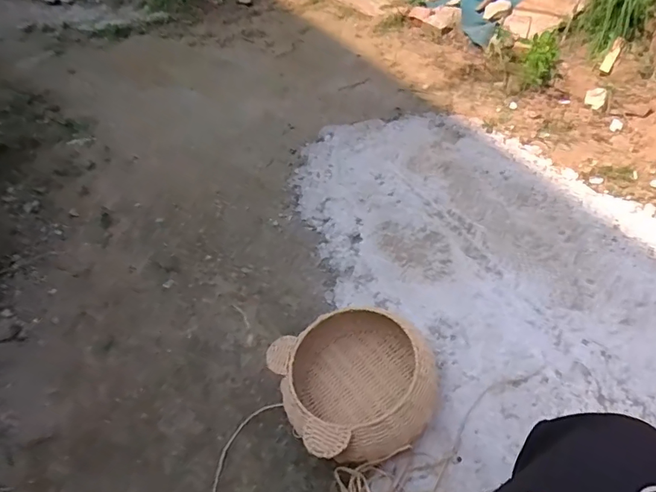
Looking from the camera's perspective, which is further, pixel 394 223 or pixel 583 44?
pixel 583 44

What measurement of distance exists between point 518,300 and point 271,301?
0.623 metres

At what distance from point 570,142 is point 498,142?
10.01 inches

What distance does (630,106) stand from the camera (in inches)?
65.03

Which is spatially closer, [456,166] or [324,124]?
[456,166]

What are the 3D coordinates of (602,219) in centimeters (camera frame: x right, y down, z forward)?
(78.5, -7.7, 125.1)

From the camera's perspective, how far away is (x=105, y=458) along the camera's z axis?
0.887m

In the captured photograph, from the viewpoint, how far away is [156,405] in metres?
0.998

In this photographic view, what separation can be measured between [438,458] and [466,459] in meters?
0.058

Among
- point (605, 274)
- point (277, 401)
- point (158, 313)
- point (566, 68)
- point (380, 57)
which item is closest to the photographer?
point (277, 401)

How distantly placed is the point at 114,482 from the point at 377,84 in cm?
182.0

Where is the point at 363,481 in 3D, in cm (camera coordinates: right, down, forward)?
(6.5, 42.3, 78.7)

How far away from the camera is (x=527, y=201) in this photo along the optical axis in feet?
4.331

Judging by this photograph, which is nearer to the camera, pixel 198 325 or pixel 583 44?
pixel 198 325

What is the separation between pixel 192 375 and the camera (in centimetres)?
104.7

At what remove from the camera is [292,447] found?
877 millimetres

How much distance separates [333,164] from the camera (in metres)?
1.561

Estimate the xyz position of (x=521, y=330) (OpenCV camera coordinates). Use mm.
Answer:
(445, 195, 1005)

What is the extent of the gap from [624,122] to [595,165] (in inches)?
13.04

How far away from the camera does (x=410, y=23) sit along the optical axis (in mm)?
2468

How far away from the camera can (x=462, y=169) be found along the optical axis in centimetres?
147.9

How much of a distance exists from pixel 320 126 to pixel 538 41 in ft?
3.215

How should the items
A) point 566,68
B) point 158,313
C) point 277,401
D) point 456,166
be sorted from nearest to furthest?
point 277,401 < point 158,313 < point 456,166 < point 566,68
